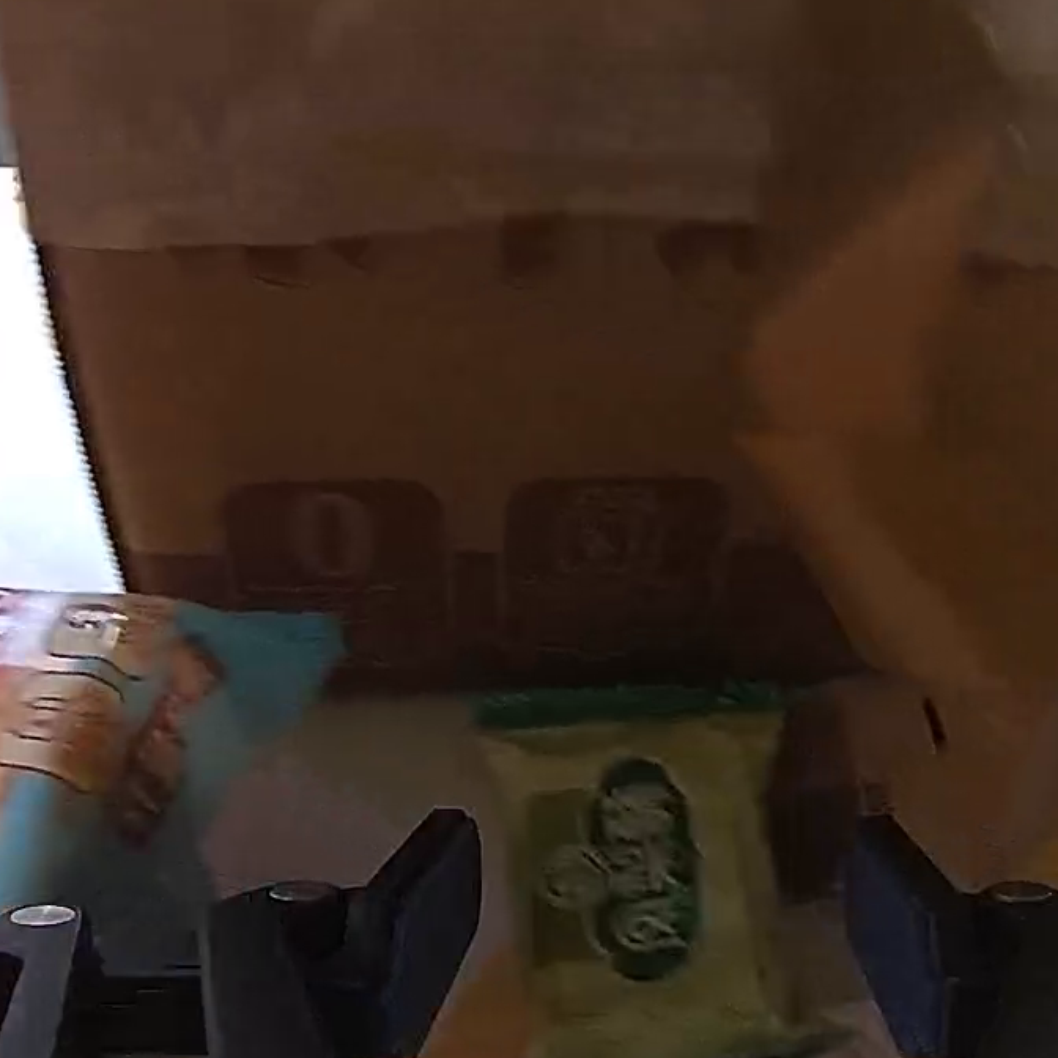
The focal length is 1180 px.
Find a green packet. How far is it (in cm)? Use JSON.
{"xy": [632, 791], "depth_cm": 18.3}
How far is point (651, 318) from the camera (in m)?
0.16
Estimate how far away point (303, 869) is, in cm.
18.6
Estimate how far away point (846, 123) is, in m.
0.14
